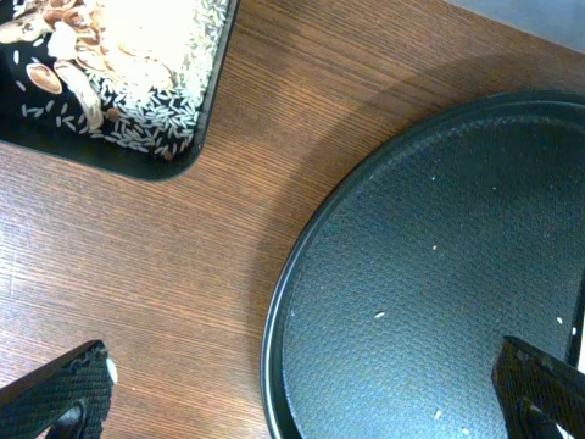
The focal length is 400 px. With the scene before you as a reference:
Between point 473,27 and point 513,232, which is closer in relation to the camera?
point 473,27

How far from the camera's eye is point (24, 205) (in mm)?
237

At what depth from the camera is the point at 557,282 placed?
293 millimetres

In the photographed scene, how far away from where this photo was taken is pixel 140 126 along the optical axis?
0.764 feet

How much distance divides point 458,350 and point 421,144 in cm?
15.9

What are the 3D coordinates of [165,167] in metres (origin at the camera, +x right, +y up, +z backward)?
(-0.074, 0.030, -0.234)

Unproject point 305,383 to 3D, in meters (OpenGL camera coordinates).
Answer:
(0.009, -0.119, -0.285)

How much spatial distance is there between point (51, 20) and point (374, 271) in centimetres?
23.9

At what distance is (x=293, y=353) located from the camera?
27.9 cm

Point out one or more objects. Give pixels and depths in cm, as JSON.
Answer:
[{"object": "shallow black rectangular tray", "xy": [189, 151], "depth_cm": 23.8}, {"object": "round tray", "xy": [427, 281], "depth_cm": 28.0}]

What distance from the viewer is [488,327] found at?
0.29 metres

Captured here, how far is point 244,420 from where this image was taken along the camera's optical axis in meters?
0.29

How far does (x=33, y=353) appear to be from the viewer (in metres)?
0.26

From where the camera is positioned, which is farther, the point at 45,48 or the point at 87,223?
the point at 87,223

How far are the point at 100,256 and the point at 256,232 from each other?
0.320 ft

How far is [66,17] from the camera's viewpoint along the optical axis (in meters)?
0.21

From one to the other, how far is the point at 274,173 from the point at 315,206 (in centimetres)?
3.4

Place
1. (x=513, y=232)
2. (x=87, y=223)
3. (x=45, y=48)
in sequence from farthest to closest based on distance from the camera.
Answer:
(x=513, y=232) > (x=87, y=223) > (x=45, y=48)
